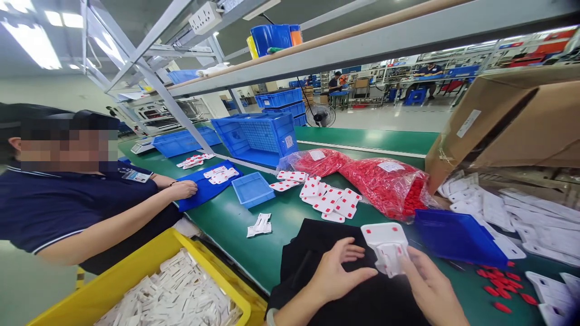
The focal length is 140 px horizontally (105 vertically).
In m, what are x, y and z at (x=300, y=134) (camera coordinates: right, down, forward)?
(0.083, -0.404, 1.467)

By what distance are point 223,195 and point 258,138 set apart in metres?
0.526

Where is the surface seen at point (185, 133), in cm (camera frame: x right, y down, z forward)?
(-100.5, -37.7, 132.2)

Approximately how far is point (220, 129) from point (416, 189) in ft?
3.379

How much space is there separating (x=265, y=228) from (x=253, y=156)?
0.677 metres

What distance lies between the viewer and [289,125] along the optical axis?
0.695m

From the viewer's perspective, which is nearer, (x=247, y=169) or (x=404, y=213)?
(x=404, y=213)

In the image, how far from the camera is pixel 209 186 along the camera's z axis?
0.725 meters

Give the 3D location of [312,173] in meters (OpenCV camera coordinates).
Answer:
(0.097, 0.057, 0.686)

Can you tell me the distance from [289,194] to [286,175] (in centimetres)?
11.9

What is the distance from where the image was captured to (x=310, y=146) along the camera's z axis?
1.140 m

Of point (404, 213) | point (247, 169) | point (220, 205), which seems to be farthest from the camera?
point (247, 169)

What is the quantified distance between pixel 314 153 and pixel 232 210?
0.483m

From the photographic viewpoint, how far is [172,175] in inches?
35.43

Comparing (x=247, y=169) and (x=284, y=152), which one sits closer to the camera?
(x=284, y=152)

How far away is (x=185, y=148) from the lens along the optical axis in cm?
127.8

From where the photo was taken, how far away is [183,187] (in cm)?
56.1

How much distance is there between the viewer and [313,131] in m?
1.541

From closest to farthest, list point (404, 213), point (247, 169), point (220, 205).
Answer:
point (404, 213), point (220, 205), point (247, 169)

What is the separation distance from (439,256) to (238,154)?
3.480 feet

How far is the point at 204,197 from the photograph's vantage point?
0.663 m

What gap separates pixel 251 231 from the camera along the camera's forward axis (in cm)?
46.0

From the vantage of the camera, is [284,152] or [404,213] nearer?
[404,213]
